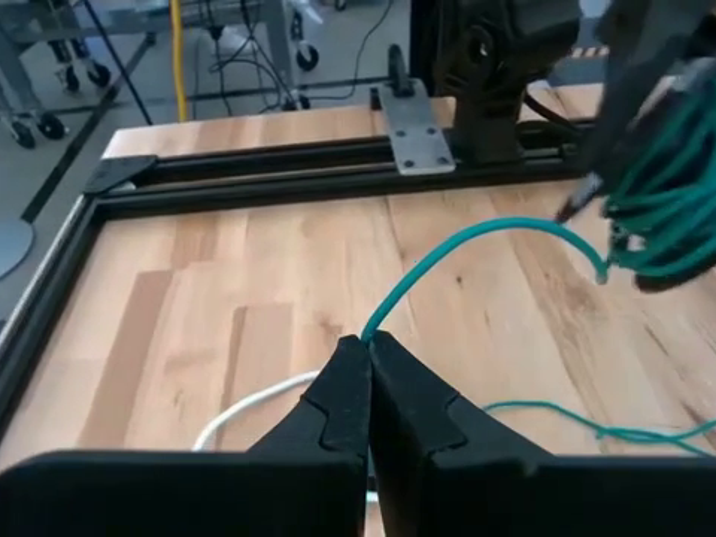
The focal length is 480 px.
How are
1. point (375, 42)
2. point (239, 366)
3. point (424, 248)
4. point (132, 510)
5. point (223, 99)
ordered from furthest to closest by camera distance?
point (375, 42), point (223, 99), point (424, 248), point (239, 366), point (132, 510)

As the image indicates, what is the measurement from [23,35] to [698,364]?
2.548 m

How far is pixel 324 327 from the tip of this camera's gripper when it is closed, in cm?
23.8

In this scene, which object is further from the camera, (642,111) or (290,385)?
(290,385)

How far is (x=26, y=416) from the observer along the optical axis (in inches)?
11.82

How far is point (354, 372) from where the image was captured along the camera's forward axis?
0.083m

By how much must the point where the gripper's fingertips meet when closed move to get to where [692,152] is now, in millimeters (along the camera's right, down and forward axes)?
(91, -53, 32)

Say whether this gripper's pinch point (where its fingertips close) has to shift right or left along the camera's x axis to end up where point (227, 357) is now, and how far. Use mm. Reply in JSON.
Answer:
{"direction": "left", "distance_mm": 94}

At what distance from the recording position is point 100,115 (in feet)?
7.561

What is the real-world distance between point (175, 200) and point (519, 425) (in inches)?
13.56

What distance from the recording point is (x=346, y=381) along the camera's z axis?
79 millimetres

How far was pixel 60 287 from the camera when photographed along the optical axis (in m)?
0.367

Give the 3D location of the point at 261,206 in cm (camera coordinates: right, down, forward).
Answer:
(-9.2, -5.8, 45.2)

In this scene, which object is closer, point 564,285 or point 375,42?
point 564,285

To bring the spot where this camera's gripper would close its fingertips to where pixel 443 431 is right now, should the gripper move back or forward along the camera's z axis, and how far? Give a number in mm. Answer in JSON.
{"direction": "back", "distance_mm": 46}

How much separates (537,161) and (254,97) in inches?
78.59

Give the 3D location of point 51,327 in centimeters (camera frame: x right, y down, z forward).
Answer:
(-23.4, 4.5, 35.1)

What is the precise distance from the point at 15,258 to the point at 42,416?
1559 millimetres

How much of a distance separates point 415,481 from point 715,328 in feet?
1.140

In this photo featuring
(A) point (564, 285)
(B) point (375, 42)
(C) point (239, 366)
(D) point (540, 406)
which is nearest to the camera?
(D) point (540, 406)

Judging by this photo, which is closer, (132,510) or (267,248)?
(132,510)

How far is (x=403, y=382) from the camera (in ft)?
0.259

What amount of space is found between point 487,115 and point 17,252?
67.06 inches

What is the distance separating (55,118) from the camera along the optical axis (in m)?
2.171

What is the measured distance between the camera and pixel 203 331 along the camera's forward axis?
1.140ft

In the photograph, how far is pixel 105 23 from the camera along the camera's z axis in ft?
6.516

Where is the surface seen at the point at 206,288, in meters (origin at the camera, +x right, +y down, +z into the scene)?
(-0.122, 0.016, 0.379)
